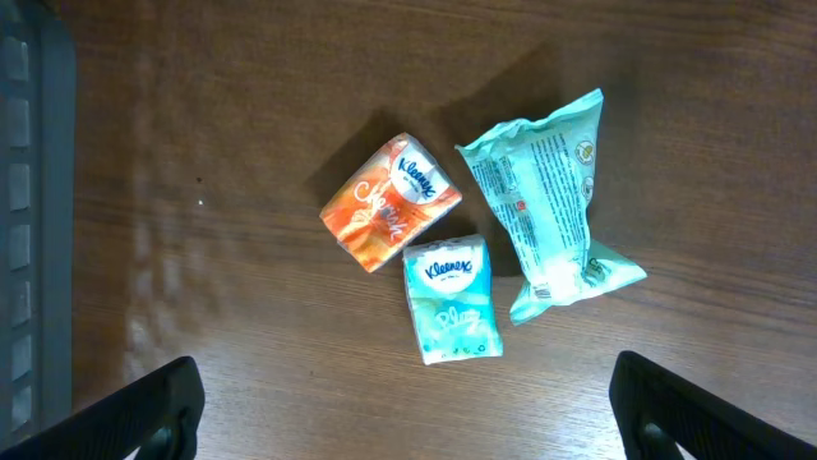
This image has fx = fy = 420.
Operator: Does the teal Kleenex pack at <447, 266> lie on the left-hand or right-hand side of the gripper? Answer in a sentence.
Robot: It's right for the teal Kleenex pack at <447, 266>.
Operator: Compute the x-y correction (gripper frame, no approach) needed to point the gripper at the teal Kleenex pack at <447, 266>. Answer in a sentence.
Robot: You'd move 2.3 cm to the right and 5.7 cm down.
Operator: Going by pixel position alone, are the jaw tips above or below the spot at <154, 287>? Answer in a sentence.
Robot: The jaw tips appear below the spot at <154, 287> in the camera image.
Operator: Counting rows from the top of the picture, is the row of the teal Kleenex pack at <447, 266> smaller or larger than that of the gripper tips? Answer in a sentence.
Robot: The row number is smaller for the teal Kleenex pack at <447, 266>.
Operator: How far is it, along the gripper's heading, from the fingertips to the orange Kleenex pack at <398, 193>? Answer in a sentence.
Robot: That'd be 16.5 cm.
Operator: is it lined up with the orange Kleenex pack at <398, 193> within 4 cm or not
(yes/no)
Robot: Yes
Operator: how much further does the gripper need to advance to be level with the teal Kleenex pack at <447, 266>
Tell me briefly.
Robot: About 14.6 cm, forward only.
